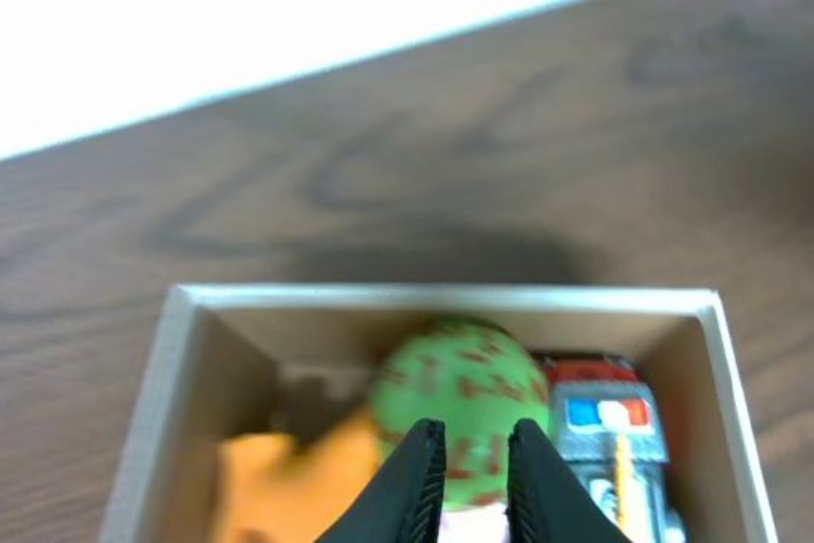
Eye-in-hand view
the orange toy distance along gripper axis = 53 millimeters
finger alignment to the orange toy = left by 63 millimeters and down by 77 millimeters
